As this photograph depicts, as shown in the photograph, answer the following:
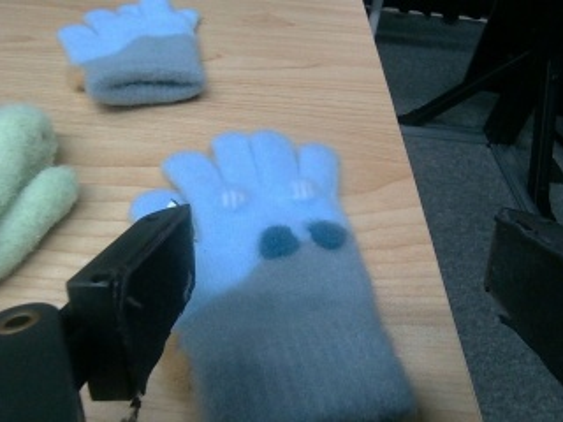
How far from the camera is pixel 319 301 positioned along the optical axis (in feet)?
0.384

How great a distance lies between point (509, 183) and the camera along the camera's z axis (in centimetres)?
107.5

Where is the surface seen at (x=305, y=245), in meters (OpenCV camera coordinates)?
(0.008, 0.012, 0.133)

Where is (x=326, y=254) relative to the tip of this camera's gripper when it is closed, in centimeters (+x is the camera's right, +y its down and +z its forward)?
(0.1, 0.8, 1.9)

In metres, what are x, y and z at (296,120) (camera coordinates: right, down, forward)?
(0.008, -0.049, 0.206)

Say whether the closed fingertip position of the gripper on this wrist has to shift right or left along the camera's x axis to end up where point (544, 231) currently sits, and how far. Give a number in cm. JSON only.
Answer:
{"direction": "right", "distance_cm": 3.9}

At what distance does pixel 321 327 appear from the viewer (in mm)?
110

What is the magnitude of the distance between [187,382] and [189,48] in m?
0.186

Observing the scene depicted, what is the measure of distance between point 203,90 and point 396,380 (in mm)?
181

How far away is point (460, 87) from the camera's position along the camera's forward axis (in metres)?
1.108

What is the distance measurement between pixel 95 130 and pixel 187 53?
70 millimetres

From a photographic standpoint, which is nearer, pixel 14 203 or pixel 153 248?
pixel 153 248

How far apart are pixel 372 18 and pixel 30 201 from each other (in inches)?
63.52

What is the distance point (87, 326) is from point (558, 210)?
4.079 ft

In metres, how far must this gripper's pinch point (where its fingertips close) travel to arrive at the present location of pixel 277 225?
0.032

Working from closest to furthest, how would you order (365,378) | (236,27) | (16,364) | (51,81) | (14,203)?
1. (16,364)
2. (365,378)
3. (14,203)
4. (51,81)
5. (236,27)

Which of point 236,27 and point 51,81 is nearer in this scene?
point 51,81

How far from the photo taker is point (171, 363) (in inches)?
4.63

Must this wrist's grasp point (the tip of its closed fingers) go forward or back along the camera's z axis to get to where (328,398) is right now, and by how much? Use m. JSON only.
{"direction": "back", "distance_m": 0.018}

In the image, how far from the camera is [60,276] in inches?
5.34

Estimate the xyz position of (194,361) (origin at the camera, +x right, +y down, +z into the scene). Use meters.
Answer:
(-0.024, 0.041, 0.107)

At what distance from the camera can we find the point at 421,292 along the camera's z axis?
0.453 feet

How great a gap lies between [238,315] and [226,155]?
3.15 inches

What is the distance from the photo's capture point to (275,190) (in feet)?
0.504

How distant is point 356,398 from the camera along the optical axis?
9.5 cm

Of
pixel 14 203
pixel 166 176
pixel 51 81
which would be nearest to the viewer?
pixel 14 203
